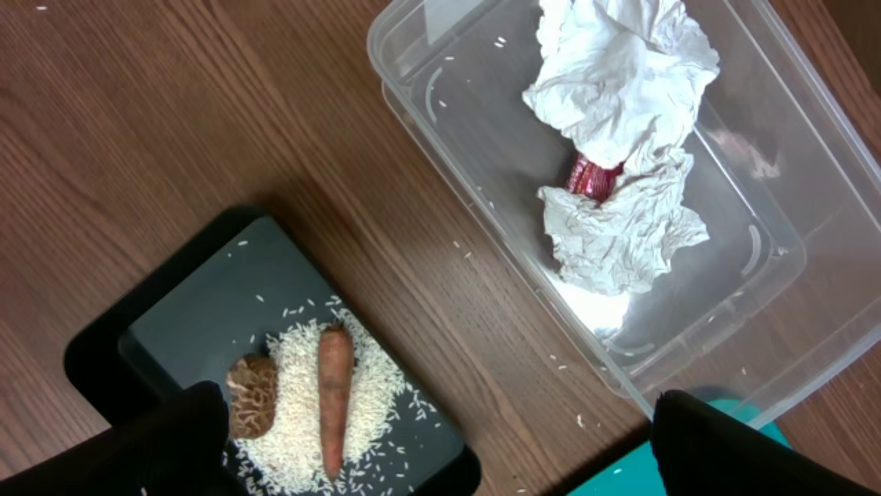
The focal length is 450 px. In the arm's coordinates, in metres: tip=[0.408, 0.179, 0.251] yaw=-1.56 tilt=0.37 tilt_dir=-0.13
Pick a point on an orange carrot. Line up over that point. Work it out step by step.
Orange carrot: at (335, 345)
Spot straight below the gripper: (421, 264)
Gap right in the image: about -0.064 m
Gap up in the image: about -0.056 m
Image right, in the arm's axes = (cos(yaw), sin(yaw)) = (cos(-1.56), sin(-1.56)) = (0.011, -1.000)
Image up, in the arm's axes = (-sin(yaw), cos(yaw)) = (1.000, 0.011)
Move = gap right * image right + gap up * image up = -0.064 * (0.011, -1.000) + (-0.056) * (1.000, 0.011) = (-0.057, 0.063) m
Goal = tip + move = (0.408, 0.179) + (-0.057, 0.063) = (0.351, 0.242) m
Length of the move = sqrt((-0.057)^2 + 0.063^2) = 0.085 m
Lined up before moving (within 0.02 m)? 0.085 >= 0.02, so no
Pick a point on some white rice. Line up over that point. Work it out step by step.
White rice: at (282, 453)
Spot straight below the gripper: (421, 264)
Gap right in the image: about -0.111 m
Gap up in the image: about -0.152 m
Image right, in the arm's axes = (cos(yaw), sin(yaw)) = (cos(-1.56), sin(-1.56)) = (0.011, -1.000)
Image up, in the arm's axes = (-sin(yaw), cos(yaw)) = (1.000, 0.011)
Move = gap right * image right + gap up * image up = -0.111 * (0.011, -1.000) + (-0.152) * (1.000, 0.011) = (-0.153, 0.109) m
Goal = tip + move = (0.408, 0.179) + (-0.153, 0.109) = (0.255, 0.288) m
Length of the move = sqrt((-0.153)^2 + 0.109^2) = 0.188 m
Lined up before moving (within 0.02 m)? 0.188 >= 0.02, so no
